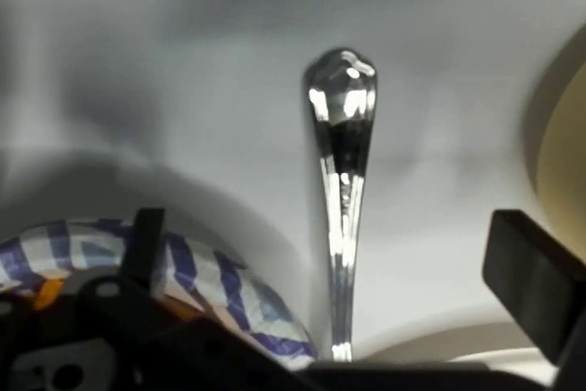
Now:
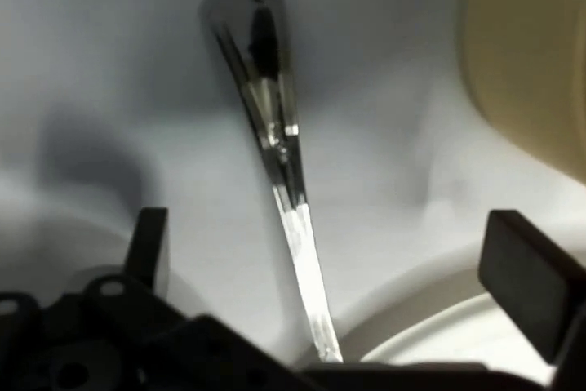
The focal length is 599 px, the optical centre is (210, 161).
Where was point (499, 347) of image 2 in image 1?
hidden
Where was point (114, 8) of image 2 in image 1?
[223, 55]
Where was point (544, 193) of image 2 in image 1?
hidden
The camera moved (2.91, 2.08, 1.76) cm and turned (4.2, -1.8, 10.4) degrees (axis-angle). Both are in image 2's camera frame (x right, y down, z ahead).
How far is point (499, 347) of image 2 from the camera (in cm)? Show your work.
Match in image 1: hidden, so can't triangulate
Estimated depth ≈ 18.8 cm
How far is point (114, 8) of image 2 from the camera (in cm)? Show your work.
Match in image 1: (223, 55)
Lens distortion: small
Without the rotation = (223, 55) rotated by (-4.2, 1.8, -10.4) degrees = (226, 97)
Parallax in x = 226 − 114 = 112 px
Pixels from centre = 226 − 210 = 16 px
Depth = (focal length × move right − pixels from centre × move ahead) ÷ parallax = (599 × 2.91 − 16 × 1.76) ÷ 112 = (1743.09 − 28.16) ÷ 112 = 1714.93 ÷ 112 = 15.3 cm
